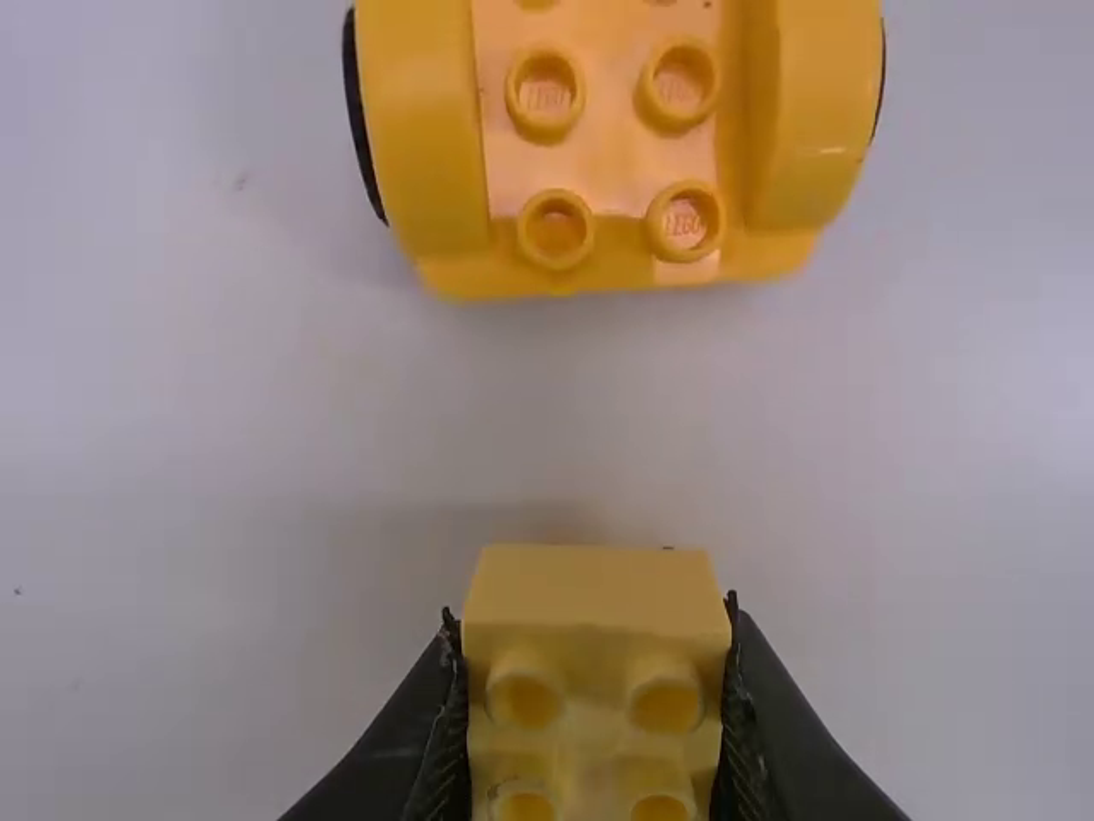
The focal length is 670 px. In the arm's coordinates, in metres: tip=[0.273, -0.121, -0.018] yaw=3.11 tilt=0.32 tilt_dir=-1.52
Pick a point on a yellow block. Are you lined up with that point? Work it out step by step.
Yellow block: at (597, 590)
Going straight down, the gripper lands at: (565, 659)
Gap right in the picture ≈ 0.005 m
Gap up in the picture ≈ 0.013 m
Picture right, in the arm's axes = (cos(yaw), sin(yaw)) = (cos(3.11), sin(3.11)) = (-1.000, 0.032)
Picture up, in the arm's axes = (-sin(yaw), cos(yaw)) = (-0.032, -1.000)
Move = gap right × picture right + gap up × picture up = 0.005 × (-1.000, 0.032) + 0.013 × (-0.032, -1.000) = (-0.005, -0.013) m
New position = tip + move = (0.273, -0.121) + (-0.005, -0.013) = (0.268, -0.134) m
Distance to move = √((-0.005)² + (-0.013)²) = 0.014 m
Lined up (within 0.02 m)? 0.014 < 0.02, so yes
